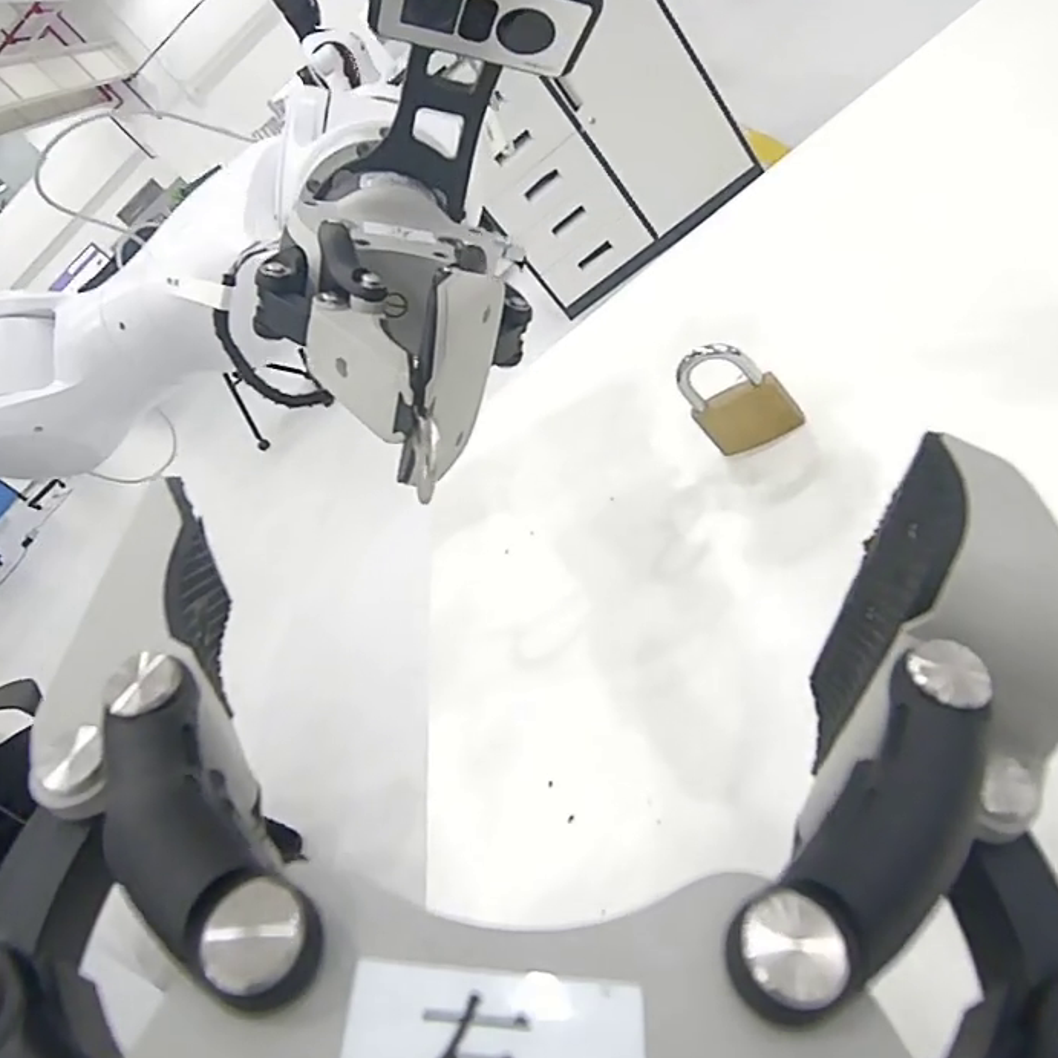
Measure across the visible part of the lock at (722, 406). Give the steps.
Real size ~ 4.2 cm
Opposite edges: (697, 426), (768, 372)
Apparent size = sqrt((768 - 697)**2 + (426 - 372)**2) = 89 px
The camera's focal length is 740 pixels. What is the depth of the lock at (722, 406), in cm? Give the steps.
Depth = focal length * real size / apparent size = 740 * 4.2 / 89 = 34.9 cm
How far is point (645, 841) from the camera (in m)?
0.269
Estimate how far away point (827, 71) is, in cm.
241.5
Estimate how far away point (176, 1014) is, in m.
0.052
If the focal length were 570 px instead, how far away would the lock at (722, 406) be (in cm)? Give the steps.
Depth = focal length * real size / apparent size = 570 * 4.2 / 89 = 26.9 cm
